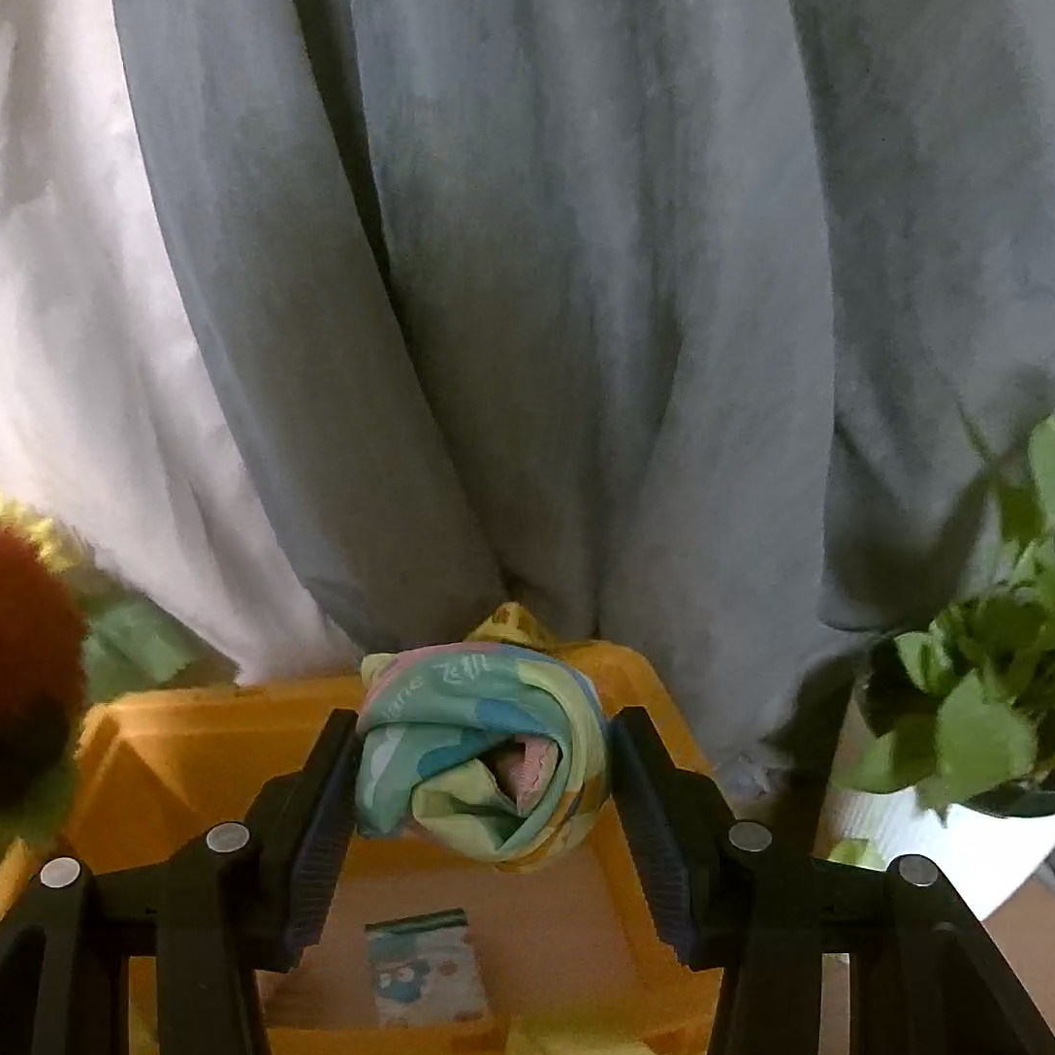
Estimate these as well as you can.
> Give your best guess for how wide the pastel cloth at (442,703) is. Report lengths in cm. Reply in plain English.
The physical width of the pastel cloth at (442,703) comes out to 4.2 cm.
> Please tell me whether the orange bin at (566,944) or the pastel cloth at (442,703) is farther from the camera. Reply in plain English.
From the camera's viewpoint, the farther of the orange bin at (566,944) and the pastel cloth at (442,703) is the orange bin.
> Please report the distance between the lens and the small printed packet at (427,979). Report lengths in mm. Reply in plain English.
The small printed packet at (427,979) is at a depth of 225 mm.
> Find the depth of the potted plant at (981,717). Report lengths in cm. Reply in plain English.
The camera sees the potted plant at (981,717) at a depth of 13.6 cm.
